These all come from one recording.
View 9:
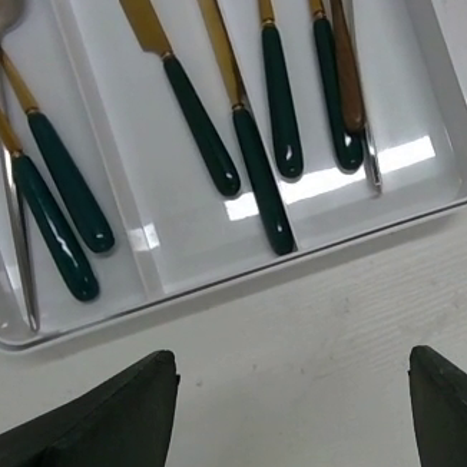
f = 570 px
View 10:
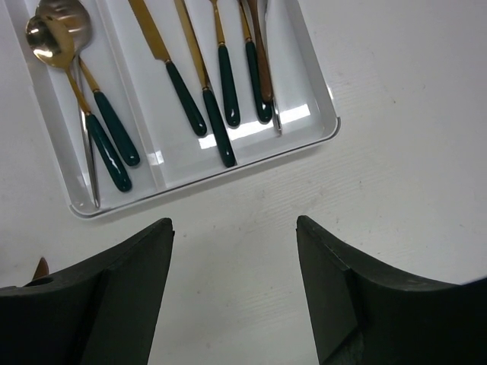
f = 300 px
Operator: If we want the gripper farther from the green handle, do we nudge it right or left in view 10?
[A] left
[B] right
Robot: B
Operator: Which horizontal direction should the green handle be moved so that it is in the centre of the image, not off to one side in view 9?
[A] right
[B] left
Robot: A
